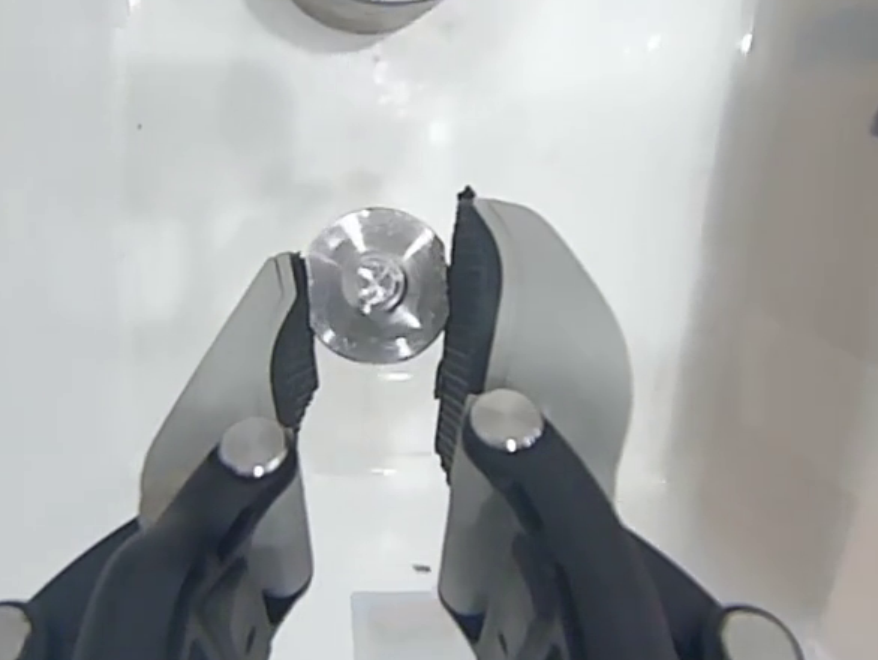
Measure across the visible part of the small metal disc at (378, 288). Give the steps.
Actual size ≈ 2.8 cm
Edge pixels: (378, 207), (378, 365)
Size in pixels = 365 - 207 = 158 px
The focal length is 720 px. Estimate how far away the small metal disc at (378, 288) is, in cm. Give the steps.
Distance from the camera = focal length · actual size / size in pixels = 720 · 2.8 / 158 = 12.8 cm
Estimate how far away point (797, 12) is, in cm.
18.1
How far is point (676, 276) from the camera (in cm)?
21.3
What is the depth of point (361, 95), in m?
0.191
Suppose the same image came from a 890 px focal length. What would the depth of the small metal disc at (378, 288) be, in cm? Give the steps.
Distance from the camera = focal length · actual size / size in pixels = 890 · 2.8 / 158 = 15.8 cm
